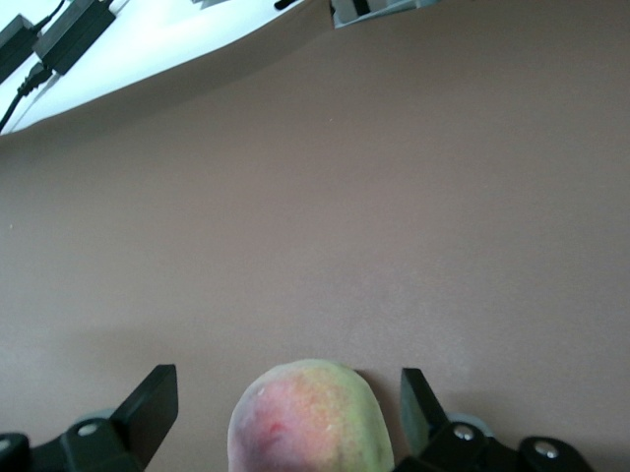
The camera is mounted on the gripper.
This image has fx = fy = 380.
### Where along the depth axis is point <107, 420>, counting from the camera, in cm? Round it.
Around 11 cm.

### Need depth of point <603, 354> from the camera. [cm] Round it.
Around 17 cm.

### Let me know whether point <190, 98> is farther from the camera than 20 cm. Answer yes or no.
Yes.

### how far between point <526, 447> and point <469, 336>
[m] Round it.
Around 0.11 m.

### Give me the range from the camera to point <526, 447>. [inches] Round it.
Around 4 in.

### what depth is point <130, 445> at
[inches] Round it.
Around 4 in.

